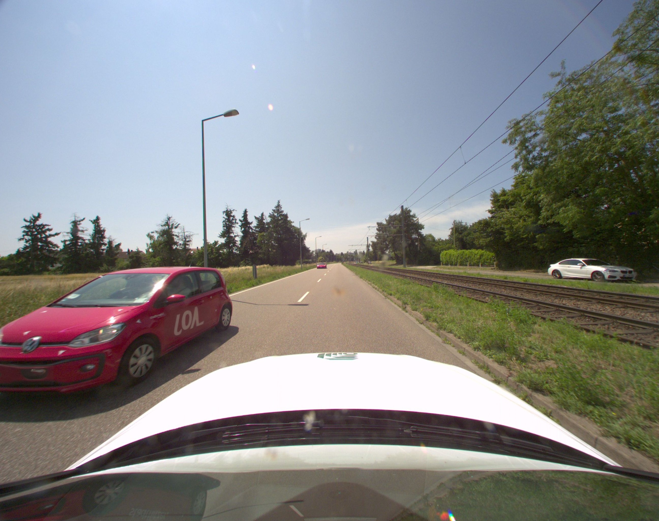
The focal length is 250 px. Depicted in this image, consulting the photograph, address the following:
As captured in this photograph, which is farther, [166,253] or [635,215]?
[166,253]

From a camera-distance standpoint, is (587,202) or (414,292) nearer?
(414,292)

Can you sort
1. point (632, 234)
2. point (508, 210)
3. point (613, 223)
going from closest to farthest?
point (632, 234) → point (613, 223) → point (508, 210)

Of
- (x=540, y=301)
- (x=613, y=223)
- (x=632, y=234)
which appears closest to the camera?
(x=540, y=301)

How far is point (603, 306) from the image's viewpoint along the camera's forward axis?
7.03 m

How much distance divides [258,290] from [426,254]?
171 ft

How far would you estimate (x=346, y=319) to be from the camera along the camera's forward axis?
6474 mm

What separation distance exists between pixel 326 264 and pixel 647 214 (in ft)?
144

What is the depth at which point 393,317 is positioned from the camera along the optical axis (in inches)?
258

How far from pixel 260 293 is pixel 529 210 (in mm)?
25422

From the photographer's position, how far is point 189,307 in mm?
4288

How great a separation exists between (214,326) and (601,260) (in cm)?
2241

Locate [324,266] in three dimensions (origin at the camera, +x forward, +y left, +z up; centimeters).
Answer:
(5152, 203, -158)

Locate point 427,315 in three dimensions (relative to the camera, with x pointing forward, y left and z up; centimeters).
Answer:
(577, -219, -129)

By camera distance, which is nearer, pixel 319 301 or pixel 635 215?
pixel 319 301

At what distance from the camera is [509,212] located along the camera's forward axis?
83.2ft

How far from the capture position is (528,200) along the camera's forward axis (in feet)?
70.0

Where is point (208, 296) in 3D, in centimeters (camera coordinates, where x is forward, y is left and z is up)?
(496, 252, -74)

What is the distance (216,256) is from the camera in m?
78.8

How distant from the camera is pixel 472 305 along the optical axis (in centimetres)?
638

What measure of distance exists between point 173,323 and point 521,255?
31.0 m

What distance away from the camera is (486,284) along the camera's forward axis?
45.2 feet

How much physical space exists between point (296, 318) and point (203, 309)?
2.69 metres
